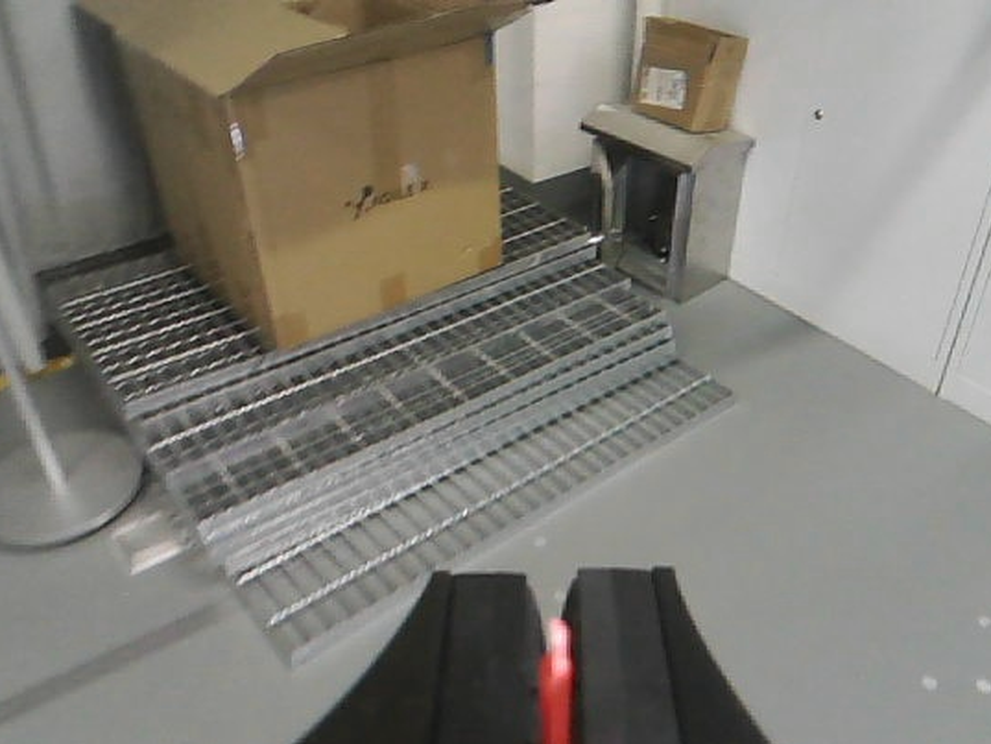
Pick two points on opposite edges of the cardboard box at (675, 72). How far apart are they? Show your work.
Physical size: about 21.5 cm
Edge pixels: (641, 64), (736, 88)
Size in pixels = sqrt((736 - 641)^2 + (88 - 64)^2) = 98 px
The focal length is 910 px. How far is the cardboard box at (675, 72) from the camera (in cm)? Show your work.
Distance = focal length * physical size / size in pixels = 910 * 21.5 / 98 = 199.6 cm
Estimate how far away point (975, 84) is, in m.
1.557
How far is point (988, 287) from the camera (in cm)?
168.1
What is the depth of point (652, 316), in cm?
180.3
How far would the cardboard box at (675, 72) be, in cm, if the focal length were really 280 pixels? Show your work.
Distance = focal length * physical size / size in pixels = 280 * 21.5 / 98 = 61.4 cm
